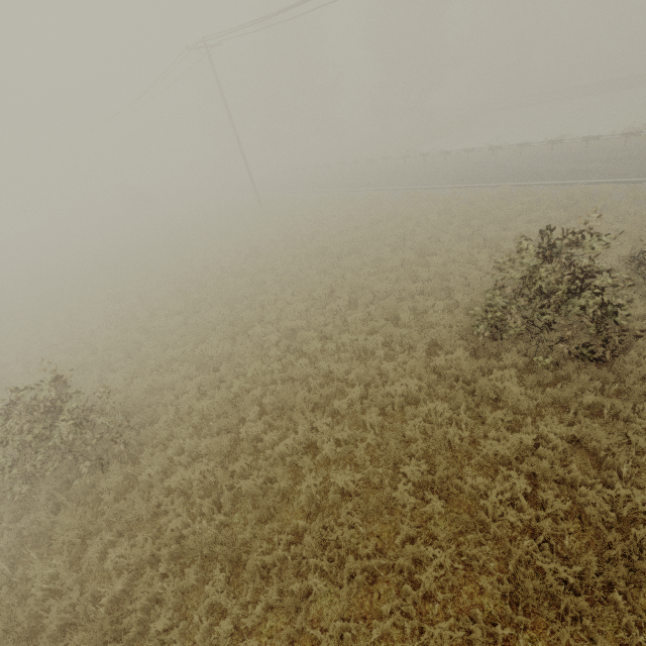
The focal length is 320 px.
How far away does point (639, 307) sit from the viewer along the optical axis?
9.05 metres

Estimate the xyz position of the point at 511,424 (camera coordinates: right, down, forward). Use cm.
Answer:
(414, 223, 711)

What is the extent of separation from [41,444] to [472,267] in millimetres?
14476

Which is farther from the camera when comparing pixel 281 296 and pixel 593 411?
pixel 281 296

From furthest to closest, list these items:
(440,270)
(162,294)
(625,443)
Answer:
(162,294) > (440,270) > (625,443)

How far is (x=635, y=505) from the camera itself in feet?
18.5

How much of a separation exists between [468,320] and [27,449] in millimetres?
12310

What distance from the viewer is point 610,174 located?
56.3 feet

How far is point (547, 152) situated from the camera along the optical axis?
2317 cm

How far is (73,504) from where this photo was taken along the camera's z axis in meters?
7.80

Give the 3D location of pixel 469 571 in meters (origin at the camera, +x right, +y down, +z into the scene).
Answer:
(2.47, 4.18, 5.43)

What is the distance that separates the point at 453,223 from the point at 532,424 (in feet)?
42.1

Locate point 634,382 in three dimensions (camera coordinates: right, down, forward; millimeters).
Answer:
(7076, 1342, 7340)

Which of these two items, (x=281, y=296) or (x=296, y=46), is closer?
(x=281, y=296)

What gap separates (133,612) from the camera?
18.7 ft

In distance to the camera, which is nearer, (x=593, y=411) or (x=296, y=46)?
(x=593, y=411)

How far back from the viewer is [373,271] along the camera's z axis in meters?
14.6

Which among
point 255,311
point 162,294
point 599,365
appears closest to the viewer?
point 599,365

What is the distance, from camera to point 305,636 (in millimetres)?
5234

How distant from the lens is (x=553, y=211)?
14.4m

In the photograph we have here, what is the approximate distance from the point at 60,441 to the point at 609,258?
17.0m
